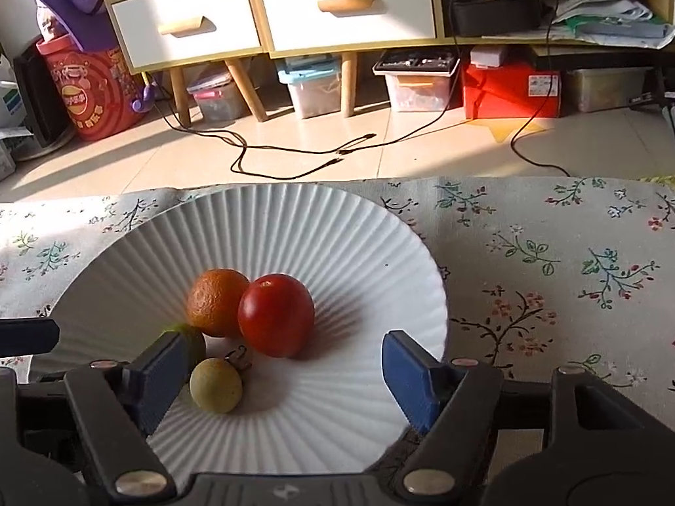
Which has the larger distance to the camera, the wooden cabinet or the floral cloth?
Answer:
the wooden cabinet
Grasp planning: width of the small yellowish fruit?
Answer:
roughly 1.0 in
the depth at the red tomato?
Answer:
roughly 8.8 in
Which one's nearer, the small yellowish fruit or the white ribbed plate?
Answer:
the small yellowish fruit
